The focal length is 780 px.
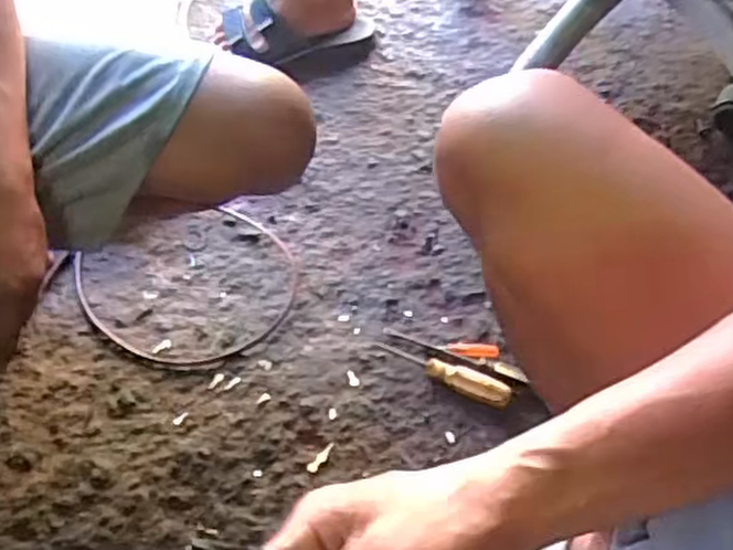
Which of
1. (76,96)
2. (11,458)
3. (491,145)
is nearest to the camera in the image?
(491,145)

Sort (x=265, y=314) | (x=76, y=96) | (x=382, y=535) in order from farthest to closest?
(x=265, y=314) → (x=76, y=96) → (x=382, y=535)

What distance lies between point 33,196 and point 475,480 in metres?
0.507

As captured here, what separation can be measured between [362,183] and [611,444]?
2.387ft

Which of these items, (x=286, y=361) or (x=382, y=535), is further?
(x=286, y=361)

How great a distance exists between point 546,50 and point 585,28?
0.217 feet

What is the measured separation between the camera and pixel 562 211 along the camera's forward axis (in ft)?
1.571

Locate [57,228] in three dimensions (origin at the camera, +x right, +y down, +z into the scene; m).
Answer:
(-0.292, -0.044, 0.736)

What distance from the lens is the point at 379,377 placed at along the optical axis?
0.876m

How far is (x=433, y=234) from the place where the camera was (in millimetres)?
981

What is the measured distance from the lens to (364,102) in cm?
111.7

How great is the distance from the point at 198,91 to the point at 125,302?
0.336m

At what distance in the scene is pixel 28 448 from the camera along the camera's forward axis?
83.9 centimetres

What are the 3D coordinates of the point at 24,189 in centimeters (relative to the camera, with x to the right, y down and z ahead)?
(-29.4, -7.4, 67.0)

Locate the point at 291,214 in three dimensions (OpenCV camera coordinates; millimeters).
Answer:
(-98, -79, 1021)

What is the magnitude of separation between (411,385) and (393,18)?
639 millimetres

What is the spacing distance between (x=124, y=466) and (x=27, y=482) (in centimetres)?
10.1

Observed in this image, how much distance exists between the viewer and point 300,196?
1.033 metres

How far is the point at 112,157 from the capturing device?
2.337 ft

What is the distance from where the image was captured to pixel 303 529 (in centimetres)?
32.3

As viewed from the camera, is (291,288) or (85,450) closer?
(85,450)

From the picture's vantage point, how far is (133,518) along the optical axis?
79.5 cm

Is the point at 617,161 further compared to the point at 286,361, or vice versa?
the point at 286,361
